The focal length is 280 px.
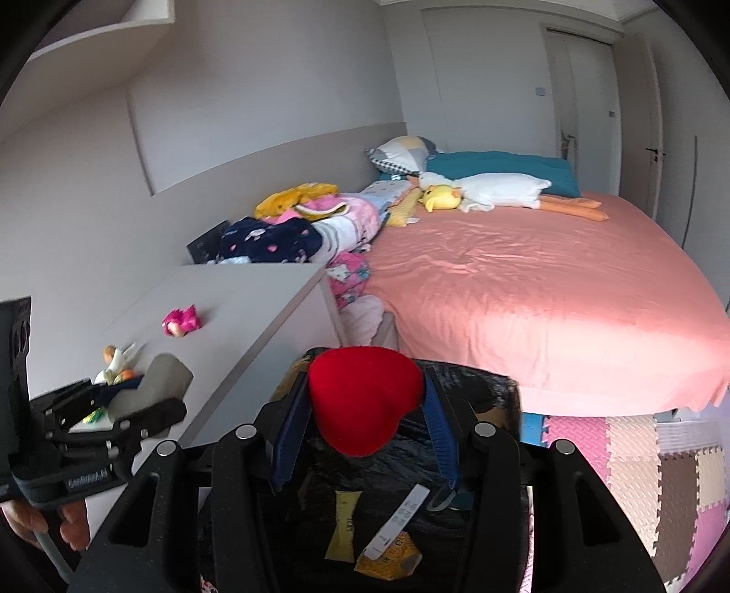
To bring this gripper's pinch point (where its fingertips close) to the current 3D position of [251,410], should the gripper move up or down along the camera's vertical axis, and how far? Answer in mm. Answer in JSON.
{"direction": "down", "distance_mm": 99}

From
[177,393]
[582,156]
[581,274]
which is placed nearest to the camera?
[177,393]

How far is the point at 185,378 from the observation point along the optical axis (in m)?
0.16

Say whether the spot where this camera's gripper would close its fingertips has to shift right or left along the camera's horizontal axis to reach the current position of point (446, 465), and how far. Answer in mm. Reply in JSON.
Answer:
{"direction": "right", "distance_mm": 22}

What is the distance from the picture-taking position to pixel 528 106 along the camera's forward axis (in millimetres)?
1819

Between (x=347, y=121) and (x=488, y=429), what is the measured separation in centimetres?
176.0

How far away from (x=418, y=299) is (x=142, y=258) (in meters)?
0.79

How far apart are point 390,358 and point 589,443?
3.617ft

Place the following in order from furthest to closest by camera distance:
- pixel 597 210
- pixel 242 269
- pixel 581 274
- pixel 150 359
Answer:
pixel 597 210, pixel 581 274, pixel 242 269, pixel 150 359

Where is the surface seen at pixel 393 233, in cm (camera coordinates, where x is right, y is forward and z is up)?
(11.0, 119.9, 32.8)

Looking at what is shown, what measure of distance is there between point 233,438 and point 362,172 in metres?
1.79

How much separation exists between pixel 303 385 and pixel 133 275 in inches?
28.13

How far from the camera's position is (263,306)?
39.1 centimetres

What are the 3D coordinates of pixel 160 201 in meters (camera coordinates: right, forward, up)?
(-0.556, 0.555, 0.285)

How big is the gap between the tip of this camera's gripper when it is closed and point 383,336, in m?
0.67

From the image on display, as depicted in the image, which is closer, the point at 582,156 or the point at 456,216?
the point at 456,216

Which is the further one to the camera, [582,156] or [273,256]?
[582,156]

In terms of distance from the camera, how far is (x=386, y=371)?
10.8 centimetres

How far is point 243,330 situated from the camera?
352 mm

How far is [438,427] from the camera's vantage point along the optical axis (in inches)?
3.39

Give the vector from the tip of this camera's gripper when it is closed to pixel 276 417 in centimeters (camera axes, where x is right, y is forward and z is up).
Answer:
(-3.1, -4.8, 0.2)

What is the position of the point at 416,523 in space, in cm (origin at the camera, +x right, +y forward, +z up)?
(7.5, 33.6, -33.7)

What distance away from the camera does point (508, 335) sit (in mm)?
722

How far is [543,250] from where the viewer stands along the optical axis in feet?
2.95

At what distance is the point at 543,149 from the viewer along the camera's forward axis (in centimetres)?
202.2

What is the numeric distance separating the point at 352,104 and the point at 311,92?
18.51 inches

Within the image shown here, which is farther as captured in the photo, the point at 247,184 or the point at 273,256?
the point at 247,184
